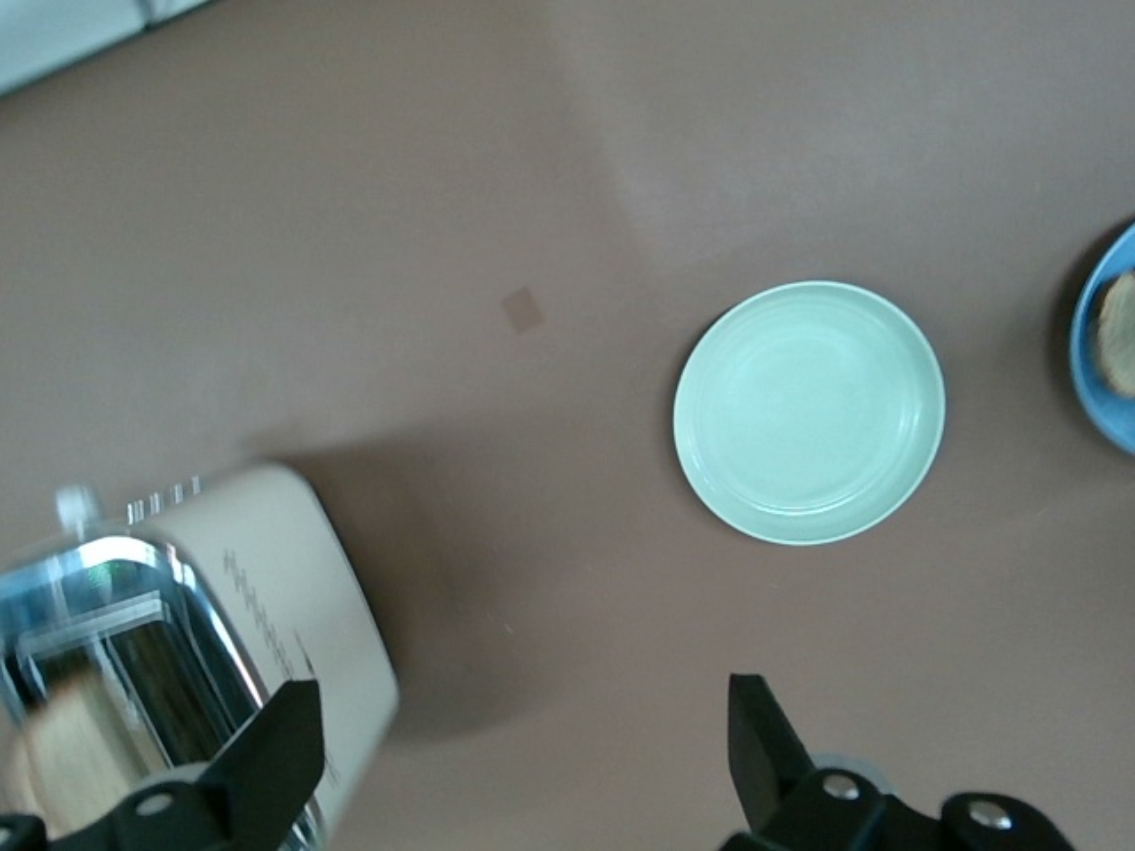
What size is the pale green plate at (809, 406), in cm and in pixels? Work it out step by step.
Physical size: about 19.9 cm
Edge pixels: (674, 413), (944, 413)
Size in the image = 944 - 674 = 270 px
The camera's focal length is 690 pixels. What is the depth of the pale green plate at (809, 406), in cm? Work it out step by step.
Depth = focal length * physical size / size in the image = 690 * 19.9 / 270 = 50.9 cm
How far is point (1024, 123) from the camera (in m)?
0.482
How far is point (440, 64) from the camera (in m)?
0.494
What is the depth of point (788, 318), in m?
0.508
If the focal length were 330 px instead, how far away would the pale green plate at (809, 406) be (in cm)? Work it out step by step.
Depth = focal length * physical size / size in the image = 330 * 19.9 / 270 = 24.3 cm
